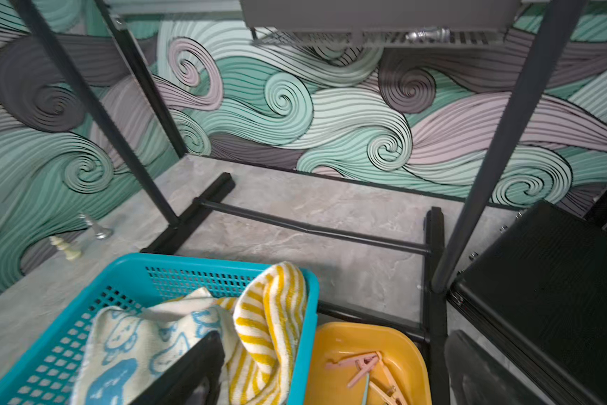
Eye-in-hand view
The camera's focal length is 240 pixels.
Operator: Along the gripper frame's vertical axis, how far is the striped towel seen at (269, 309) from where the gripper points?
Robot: 15.4 centimetres down.
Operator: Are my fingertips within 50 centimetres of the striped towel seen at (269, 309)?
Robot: Yes.
